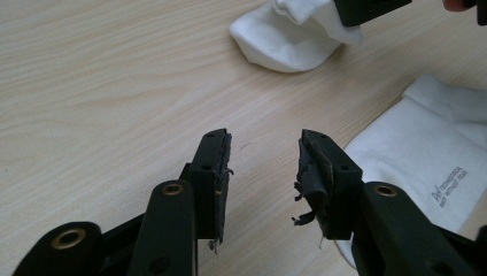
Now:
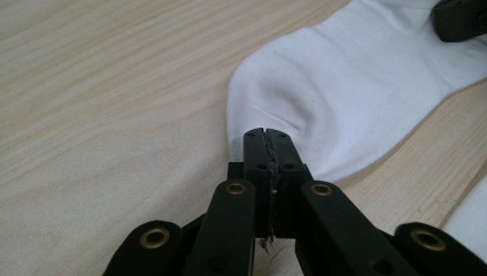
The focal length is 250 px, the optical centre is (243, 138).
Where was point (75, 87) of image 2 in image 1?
[114, 49]
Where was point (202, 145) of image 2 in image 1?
[199, 87]
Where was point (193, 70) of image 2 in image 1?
[194, 45]
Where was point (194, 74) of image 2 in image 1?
[195, 47]
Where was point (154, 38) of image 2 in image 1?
[168, 24]
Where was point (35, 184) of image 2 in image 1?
[89, 99]
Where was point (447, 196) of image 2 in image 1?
[358, 126]
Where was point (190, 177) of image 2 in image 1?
[190, 103]
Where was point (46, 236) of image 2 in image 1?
[98, 127]
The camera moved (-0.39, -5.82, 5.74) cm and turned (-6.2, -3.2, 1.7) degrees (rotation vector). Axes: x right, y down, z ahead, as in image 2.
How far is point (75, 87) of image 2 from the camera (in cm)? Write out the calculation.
Same point in image 1: (114, 49)
Lens distortion: small
Corrected for the turn = (114, 49) rotated by (6.2, 3.2, -1.7) degrees = (123, 24)
Parallax in y = 24 - 87 = -63 px
Pixels from centre = 24 - 138 = -114 px
Depth = (focal length * move down - pixels from centre * move ahead) / parallax = (250 * (-5.82) - (-114) * 5.74) / (-63) = (-1455 - (-654.36)) / (-63) = -800.64 / (-63) = 12.7 cm
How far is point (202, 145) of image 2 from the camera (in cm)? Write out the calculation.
Same point in image 1: (199, 87)
Lens distortion: small
Corrected for the turn = (199, 87) rotated by (6.2, 3.2, -1.7) degrees = (210, 60)
Parallax in y = 60 - 145 = -85 px
Pixels from centre = 60 - 138 = -78 px
Depth = (focal length * move down - pixels from centre * move ahead) / parallax = (250 * (-5.82) - (-78) * 5.74) / (-85) = (-1455 - (-447.72)) / (-85) = -1007.28 / (-85) = 11.9 cm
